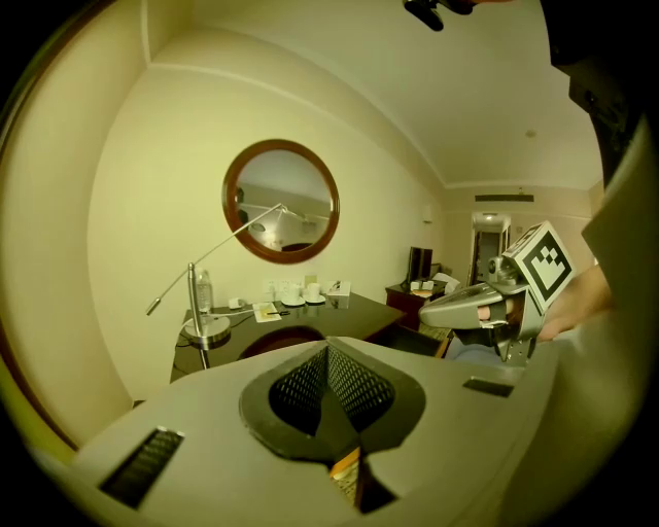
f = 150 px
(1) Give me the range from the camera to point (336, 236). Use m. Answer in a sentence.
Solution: I'd say 1.195 meters.
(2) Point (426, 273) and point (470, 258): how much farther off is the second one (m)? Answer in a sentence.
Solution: That's about 0.876 meters.
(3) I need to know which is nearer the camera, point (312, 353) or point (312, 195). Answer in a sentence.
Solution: Point (312, 353) is closer.
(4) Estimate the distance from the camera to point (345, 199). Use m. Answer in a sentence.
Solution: The depth is 1.216 meters.
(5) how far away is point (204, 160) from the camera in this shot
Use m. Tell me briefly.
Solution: Looks like 0.601 meters.
